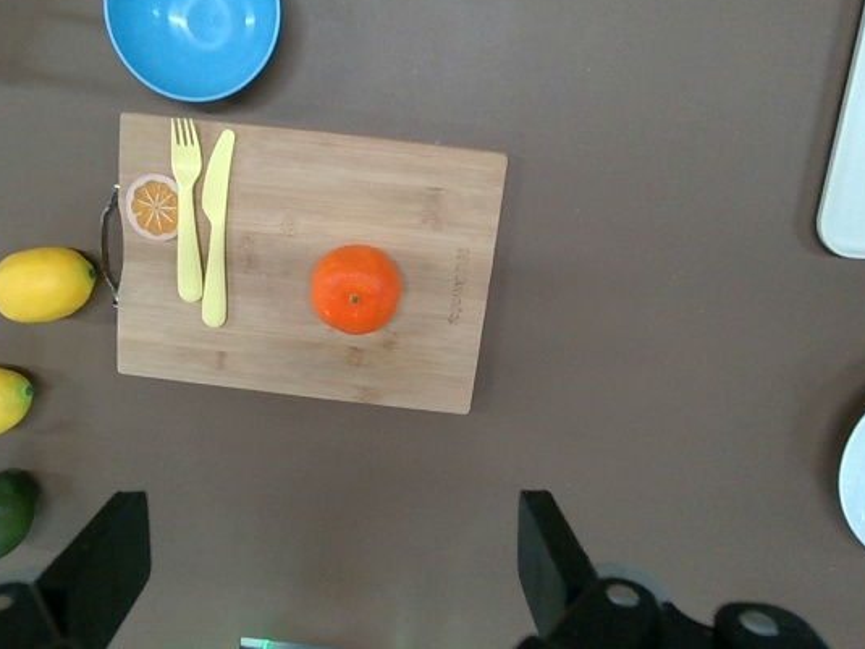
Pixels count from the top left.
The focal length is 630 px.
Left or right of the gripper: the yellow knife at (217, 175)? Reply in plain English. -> Aligning the TCP with the yellow knife requires a shift to the left.
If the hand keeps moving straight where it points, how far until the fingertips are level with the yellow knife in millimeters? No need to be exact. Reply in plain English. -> Projected onto the approach axis, the distance from the fingertips to the yellow knife comes to 377 mm.
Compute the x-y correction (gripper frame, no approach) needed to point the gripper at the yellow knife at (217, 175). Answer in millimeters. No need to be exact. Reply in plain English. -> The sideways and vertical offset from the gripper's axis to the yellow knife at (217, 175) is 124 mm left and 108 mm up.
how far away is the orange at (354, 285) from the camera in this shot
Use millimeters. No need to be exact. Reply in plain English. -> The z-distance from the camera to the orange at (354, 285) is 487 mm.
